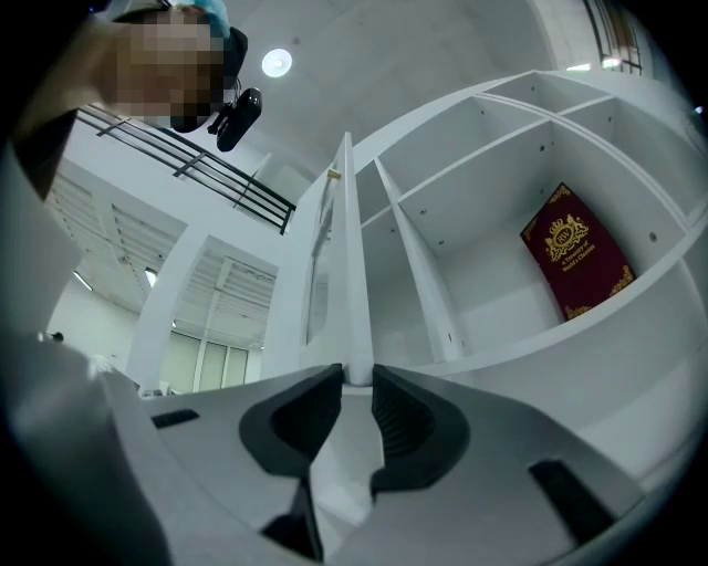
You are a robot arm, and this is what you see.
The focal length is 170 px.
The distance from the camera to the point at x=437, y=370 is 7 inches.
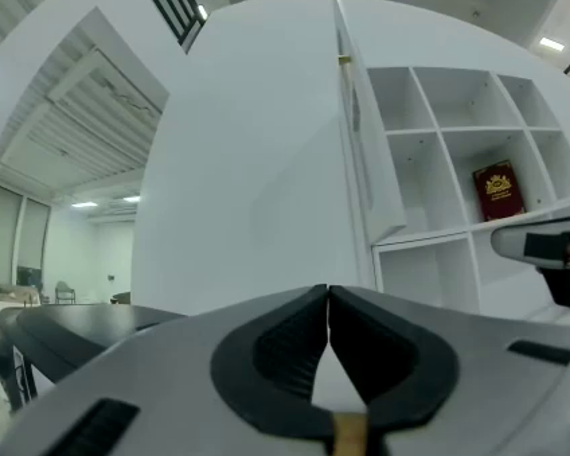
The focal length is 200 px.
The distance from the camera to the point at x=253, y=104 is 39 inches.
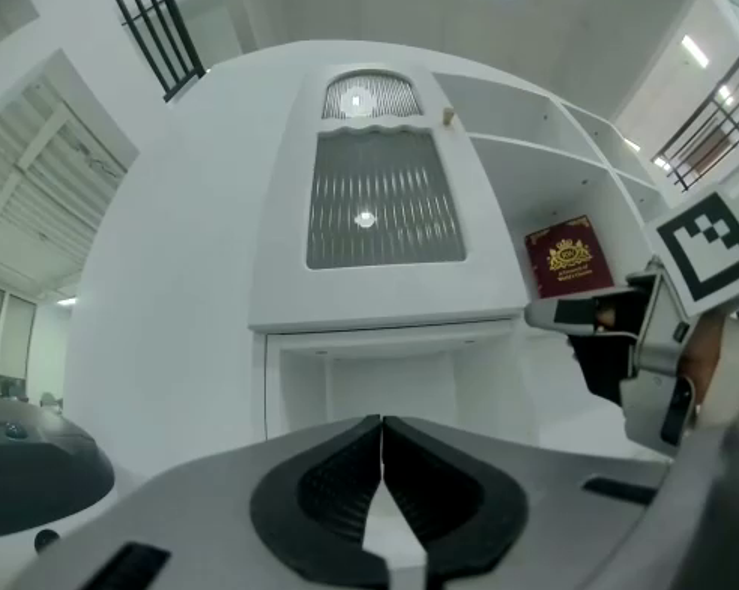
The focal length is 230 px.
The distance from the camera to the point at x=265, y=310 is 9 inches.
